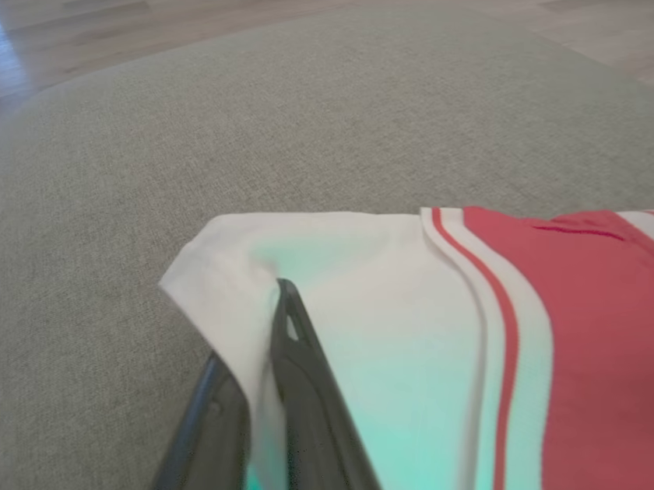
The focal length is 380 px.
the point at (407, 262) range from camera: 0.156 metres
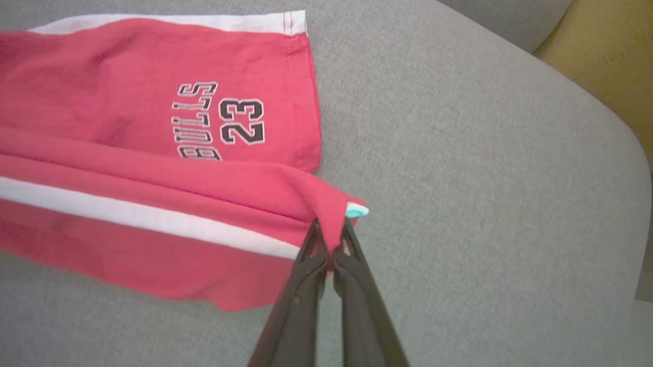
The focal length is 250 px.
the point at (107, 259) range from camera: 0.153 metres
